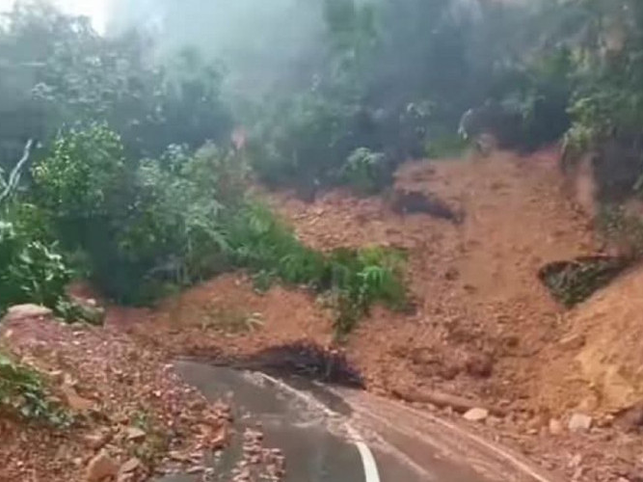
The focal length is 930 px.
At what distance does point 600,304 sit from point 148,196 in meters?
7.07

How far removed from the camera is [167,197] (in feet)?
48.9

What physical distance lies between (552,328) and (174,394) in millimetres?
5211

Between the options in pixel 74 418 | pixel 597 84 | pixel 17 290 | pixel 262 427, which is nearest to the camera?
pixel 74 418

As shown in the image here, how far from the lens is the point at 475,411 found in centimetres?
1072

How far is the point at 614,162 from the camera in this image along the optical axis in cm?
1337

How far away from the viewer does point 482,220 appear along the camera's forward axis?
573 inches

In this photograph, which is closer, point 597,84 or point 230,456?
point 230,456

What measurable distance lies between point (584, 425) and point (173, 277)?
728cm

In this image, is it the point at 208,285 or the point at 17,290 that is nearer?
the point at 17,290

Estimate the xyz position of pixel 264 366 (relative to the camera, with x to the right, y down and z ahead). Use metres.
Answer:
(-0.77, 1.71, 12.68)

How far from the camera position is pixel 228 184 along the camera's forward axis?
53.5 ft

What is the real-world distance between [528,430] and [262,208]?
278 inches

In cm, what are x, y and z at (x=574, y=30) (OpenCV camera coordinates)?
(418, -349, 1548)

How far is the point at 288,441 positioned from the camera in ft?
28.6

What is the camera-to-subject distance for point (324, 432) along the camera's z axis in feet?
30.5

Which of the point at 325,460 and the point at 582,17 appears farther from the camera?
the point at 582,17

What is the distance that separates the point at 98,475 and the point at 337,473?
2.01 meters

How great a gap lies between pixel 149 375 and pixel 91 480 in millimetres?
3035

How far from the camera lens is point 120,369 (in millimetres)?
9253

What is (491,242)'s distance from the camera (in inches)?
553

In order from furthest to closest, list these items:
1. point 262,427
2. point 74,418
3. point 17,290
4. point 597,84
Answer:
point 597,84 → point 17,290 → point 262,427 → point 74,418

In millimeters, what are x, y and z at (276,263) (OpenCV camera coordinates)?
(-705, 353, 14548)
